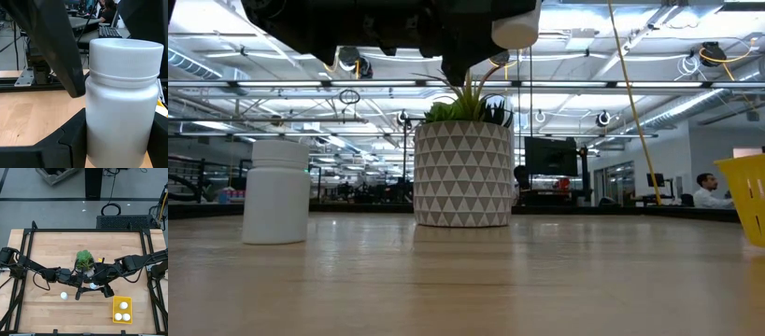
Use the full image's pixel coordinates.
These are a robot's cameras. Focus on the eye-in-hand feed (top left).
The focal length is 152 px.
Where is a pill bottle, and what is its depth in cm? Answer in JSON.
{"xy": [122, 102], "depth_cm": 6.6}
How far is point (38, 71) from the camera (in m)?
0.49
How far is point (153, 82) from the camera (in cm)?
7.0
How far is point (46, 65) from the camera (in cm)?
48.4
